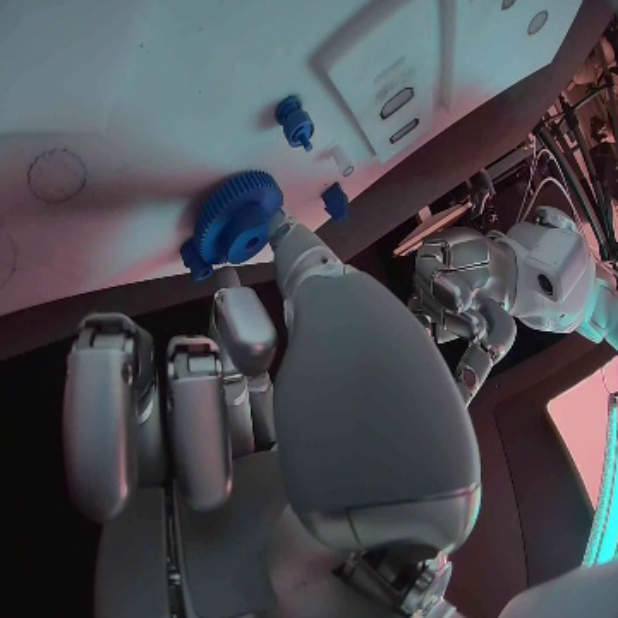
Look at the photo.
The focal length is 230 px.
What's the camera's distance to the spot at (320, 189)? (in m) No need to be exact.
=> Estimated at 0.19 m.
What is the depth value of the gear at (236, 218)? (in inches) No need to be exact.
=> It's 5 in away.
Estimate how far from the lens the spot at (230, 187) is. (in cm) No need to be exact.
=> Around 12 cm.
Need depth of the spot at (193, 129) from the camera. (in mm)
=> It's roughly 77 mm from the lens.
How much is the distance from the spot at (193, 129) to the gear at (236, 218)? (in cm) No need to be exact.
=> They're about 5 cm apart.
